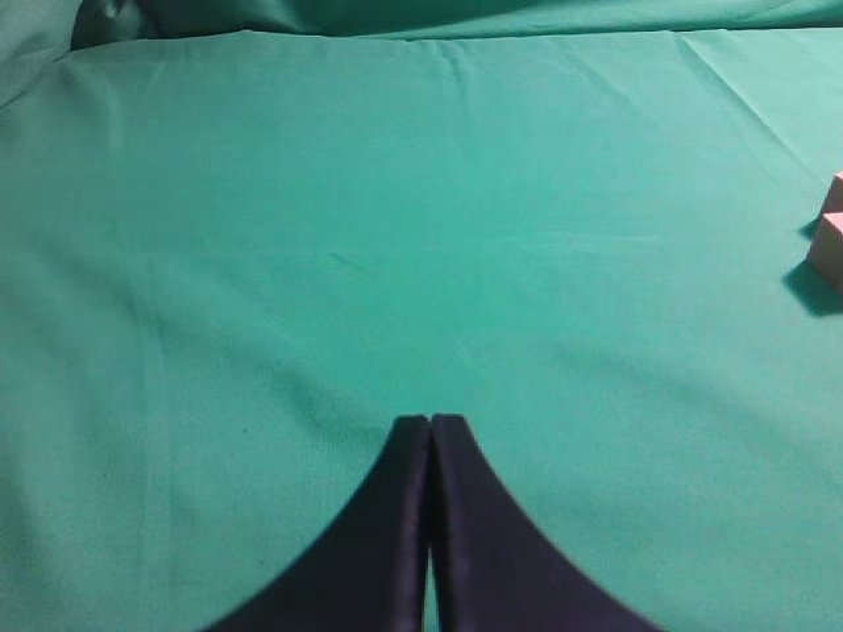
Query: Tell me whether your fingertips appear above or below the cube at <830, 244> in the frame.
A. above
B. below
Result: B
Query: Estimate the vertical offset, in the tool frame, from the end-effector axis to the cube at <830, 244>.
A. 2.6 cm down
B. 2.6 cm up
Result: A
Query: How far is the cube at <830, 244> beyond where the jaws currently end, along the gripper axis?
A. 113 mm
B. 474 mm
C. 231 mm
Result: C
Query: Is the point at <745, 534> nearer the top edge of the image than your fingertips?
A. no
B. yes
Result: A
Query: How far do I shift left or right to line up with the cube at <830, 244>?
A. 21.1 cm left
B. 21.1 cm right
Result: B
